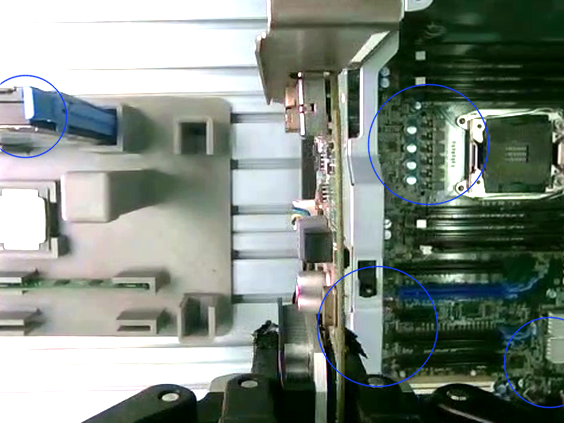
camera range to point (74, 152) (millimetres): 394
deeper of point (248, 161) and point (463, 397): point (248, 161)
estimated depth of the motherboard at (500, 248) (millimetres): 395
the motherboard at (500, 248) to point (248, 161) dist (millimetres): 228
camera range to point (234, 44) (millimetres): 394
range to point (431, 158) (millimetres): 387
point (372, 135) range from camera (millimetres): 252
